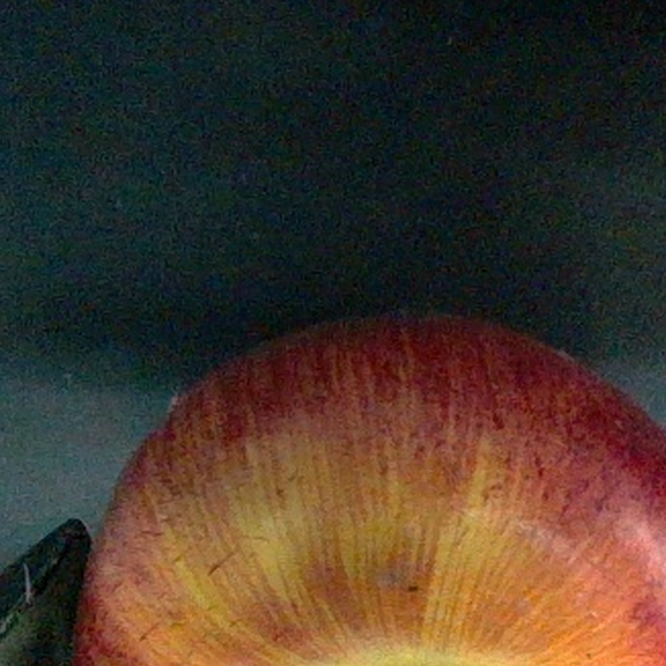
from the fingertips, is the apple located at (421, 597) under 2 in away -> Yep
